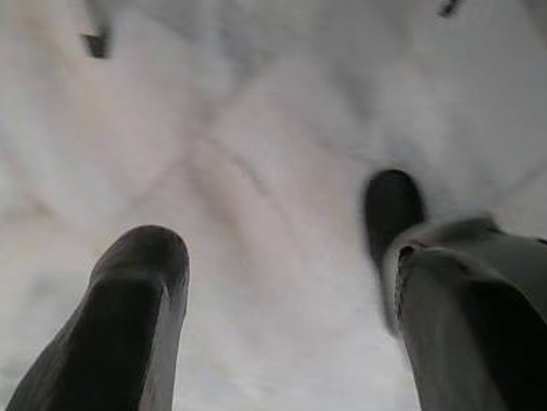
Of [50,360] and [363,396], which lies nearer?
[50,360]

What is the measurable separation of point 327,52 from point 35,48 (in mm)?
352

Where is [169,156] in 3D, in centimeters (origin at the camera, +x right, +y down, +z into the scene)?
(-12.4, -5.9, 66.1)

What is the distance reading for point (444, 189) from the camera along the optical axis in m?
0.648

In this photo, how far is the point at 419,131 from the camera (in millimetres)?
643

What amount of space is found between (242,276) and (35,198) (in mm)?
277

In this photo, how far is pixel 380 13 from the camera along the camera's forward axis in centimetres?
63.0

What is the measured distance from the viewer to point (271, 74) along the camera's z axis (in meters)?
0.645

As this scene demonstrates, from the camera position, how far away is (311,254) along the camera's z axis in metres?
0.663

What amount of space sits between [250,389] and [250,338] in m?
0.065

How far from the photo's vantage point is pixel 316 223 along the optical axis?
0.660 m

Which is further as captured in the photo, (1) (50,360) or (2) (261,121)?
(2) (261,121)

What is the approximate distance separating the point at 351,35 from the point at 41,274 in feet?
1.566

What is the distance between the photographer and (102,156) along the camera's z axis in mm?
665

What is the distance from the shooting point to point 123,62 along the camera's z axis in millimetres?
651

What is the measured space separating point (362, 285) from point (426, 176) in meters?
0.147

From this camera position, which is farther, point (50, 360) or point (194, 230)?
point (194, 230)

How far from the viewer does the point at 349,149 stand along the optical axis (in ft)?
2.129

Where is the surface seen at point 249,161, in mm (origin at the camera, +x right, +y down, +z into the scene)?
(-29, -51, 657)

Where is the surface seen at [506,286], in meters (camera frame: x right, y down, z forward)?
(0.031, 0.011, 0.077)

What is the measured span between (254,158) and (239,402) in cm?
30.0
